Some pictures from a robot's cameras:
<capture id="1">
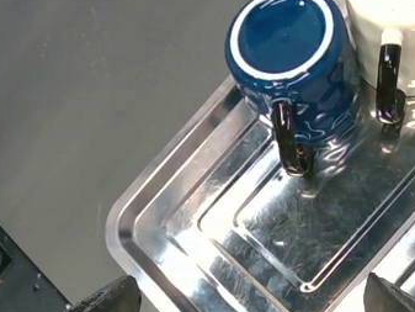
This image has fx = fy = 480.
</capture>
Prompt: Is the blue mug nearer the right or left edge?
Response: Right.

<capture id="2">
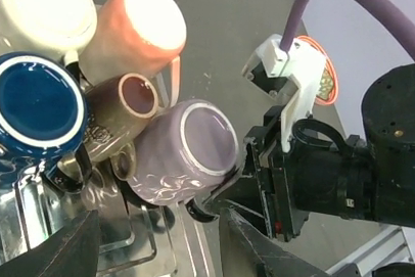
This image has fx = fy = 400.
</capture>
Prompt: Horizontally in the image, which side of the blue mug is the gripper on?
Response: Right.

